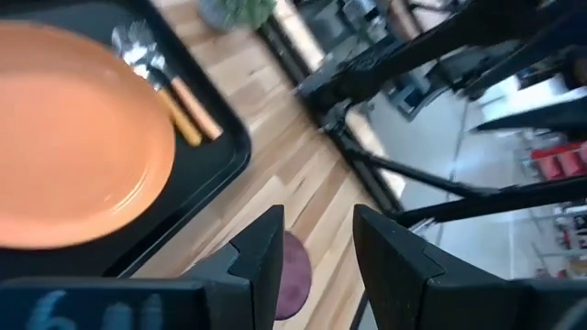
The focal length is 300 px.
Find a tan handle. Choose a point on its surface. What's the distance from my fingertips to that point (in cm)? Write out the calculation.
Where the fingertips would meet: pixel (323, 219), depth ≈ 11.0 cm
Tan handle: pixel (213, 129), depth ≈ 47.5 cm
Ahead = object depth - fingertip depth = 47.5 - 11.0 = 36.5 cm
Right of the fingertips ≈ -14.2 cm
Down from the fingertips ≈ -8.0 cm
Total distance = sqrt(ahead^2 + right^2 + down^2) = sqrt(36.5^2 + (-14.2)^2 + (-8.0)^2) = 40.0 cm
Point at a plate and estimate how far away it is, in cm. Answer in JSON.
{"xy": [88, 136], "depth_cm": 36.2}
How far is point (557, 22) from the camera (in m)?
0.18
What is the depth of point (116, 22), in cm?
43.4
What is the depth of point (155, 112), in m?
0.41
